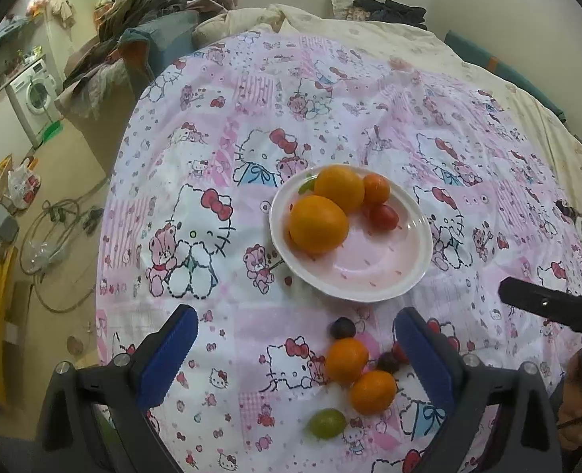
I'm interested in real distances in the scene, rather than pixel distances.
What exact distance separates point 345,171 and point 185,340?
24.4cm

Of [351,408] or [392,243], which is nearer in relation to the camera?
[351,408]

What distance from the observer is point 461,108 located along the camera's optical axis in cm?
49.7

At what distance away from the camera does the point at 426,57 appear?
758mm

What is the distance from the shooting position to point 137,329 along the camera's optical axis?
0.667 feet

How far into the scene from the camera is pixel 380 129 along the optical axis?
1.288ft

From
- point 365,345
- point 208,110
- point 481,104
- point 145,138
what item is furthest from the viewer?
point 481,104

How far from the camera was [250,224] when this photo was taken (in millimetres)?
269

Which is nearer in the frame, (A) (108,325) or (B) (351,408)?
(B) (351,408)

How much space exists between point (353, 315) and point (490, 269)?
0.787ft

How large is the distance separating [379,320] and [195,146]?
33.0 centimetres

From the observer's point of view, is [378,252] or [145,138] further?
[145,138]

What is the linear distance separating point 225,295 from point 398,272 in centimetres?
18.9

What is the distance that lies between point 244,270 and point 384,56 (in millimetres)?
916

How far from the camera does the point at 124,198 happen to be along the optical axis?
293 mm

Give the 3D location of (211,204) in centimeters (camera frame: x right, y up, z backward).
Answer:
(-9.2, 3.7, -27.2)

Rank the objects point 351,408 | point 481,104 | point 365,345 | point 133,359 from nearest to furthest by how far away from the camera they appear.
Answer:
point 133,359 → point 351,408 → point 365,345 → point 481,104

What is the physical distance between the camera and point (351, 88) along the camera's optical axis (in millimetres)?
455

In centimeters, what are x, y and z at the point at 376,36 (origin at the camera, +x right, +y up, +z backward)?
(41.0, 97.9, -84.4)

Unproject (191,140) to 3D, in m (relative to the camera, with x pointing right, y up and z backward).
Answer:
(-0.150, 0.145, -0.328)

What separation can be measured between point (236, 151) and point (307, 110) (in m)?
0.183

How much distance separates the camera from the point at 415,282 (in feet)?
0.755

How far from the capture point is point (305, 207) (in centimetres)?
24.8
